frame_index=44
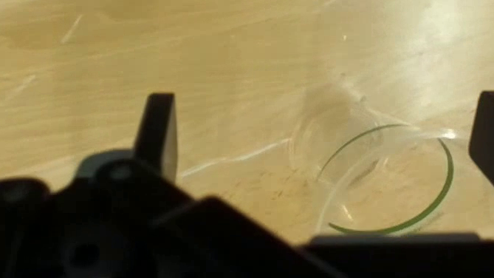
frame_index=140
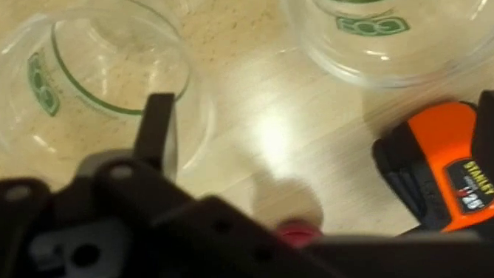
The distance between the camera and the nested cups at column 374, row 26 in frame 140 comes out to 314 mm.
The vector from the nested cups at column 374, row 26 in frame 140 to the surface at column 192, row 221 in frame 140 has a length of 251 mm.
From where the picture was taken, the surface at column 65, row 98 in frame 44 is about 298 mm away.
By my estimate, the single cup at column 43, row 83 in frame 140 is 328 mm from the camera.
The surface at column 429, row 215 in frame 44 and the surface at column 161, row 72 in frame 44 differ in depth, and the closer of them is the surface at column 161, row 72 in frame 44.
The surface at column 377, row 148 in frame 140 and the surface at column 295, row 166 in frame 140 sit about 59 mm from each other.
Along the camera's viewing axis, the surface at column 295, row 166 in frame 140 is 385 mm out.
